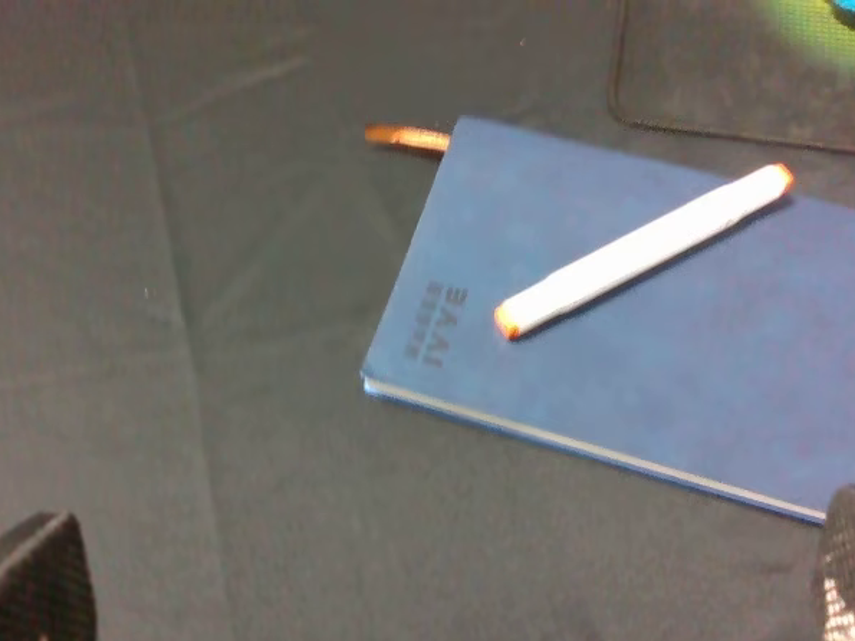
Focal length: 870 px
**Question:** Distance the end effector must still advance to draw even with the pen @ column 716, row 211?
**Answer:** Approx. 27.8 cm

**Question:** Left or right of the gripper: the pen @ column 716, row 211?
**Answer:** Right

